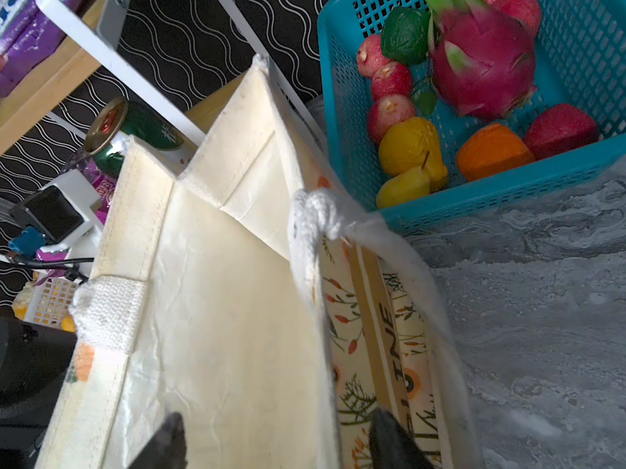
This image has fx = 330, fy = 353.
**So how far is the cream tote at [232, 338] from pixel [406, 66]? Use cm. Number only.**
39.6

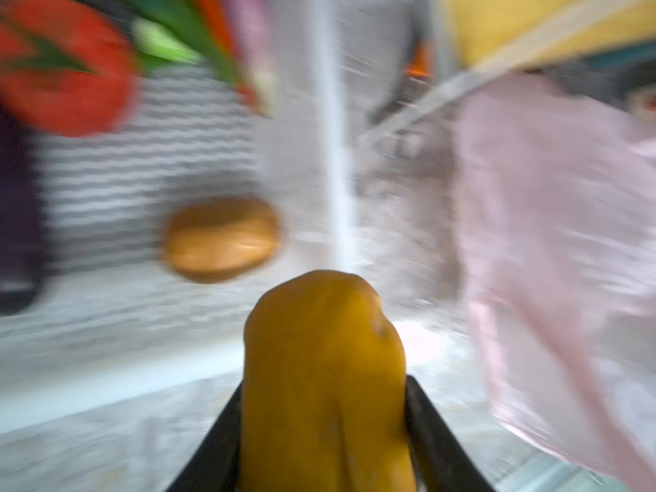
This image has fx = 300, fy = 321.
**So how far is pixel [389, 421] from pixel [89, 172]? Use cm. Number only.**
25.7

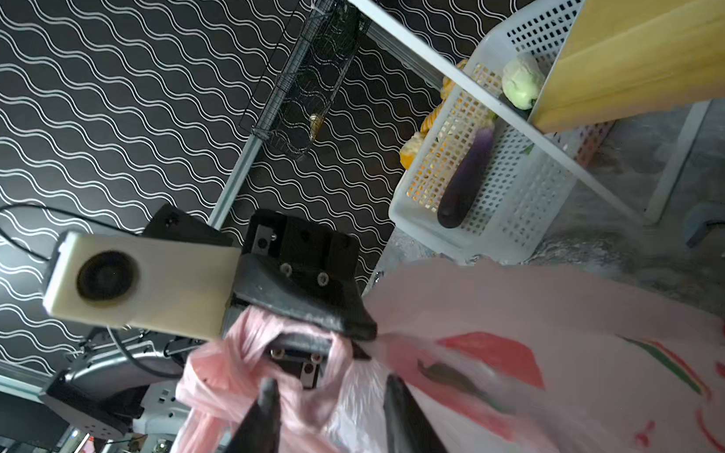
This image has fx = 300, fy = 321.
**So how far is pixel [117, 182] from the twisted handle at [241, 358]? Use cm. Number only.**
66.4

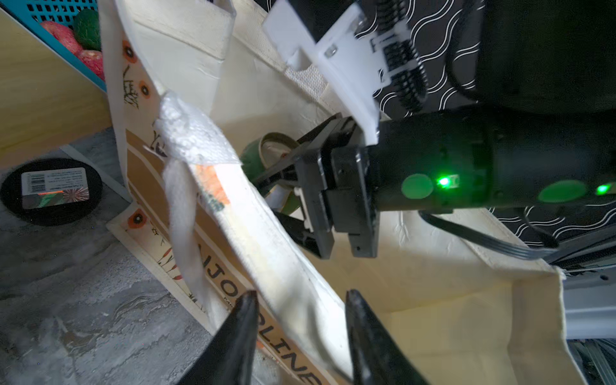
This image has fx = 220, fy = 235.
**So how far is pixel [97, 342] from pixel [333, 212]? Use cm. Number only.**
29.5

